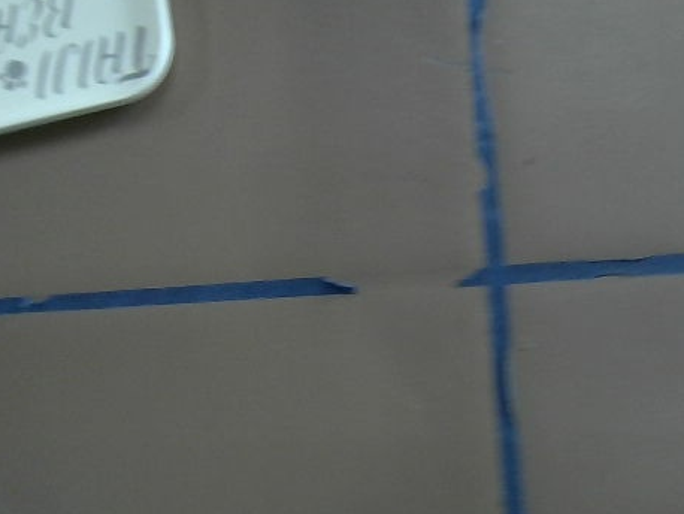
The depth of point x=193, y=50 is 16 inches.
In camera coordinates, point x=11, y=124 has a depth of 18 inches.
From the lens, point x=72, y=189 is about 17 inches away.
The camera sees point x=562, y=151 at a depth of 14 inches.
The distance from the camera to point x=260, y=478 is 15 inches.
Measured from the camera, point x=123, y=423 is 16 inches away.
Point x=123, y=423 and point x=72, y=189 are 6 inches apart.
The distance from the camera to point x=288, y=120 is 16 inches.
